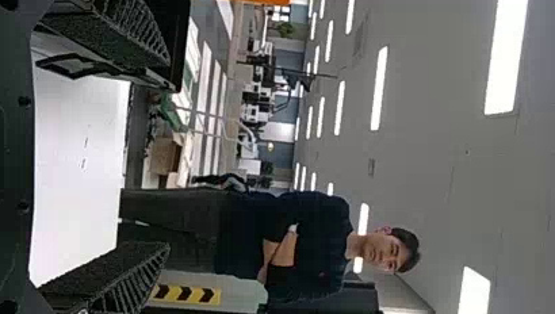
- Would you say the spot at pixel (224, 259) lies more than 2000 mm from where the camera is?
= No
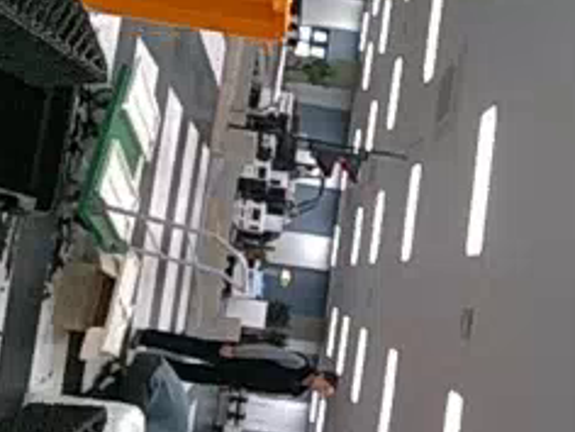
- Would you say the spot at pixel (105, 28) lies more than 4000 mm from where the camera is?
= No
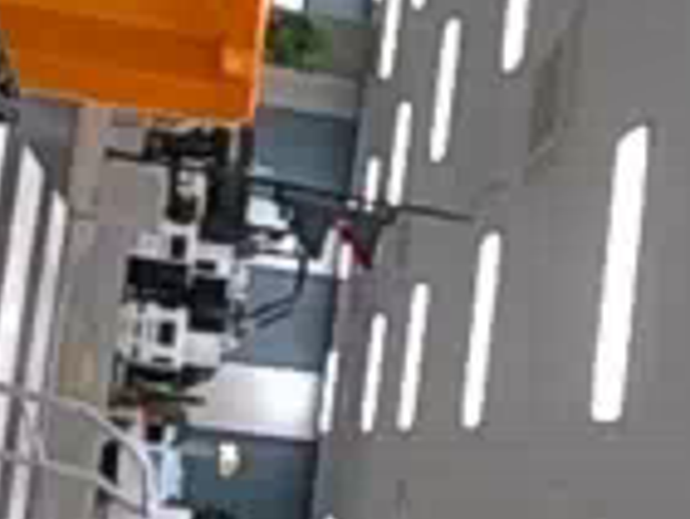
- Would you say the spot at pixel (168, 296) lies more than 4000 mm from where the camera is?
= Yes
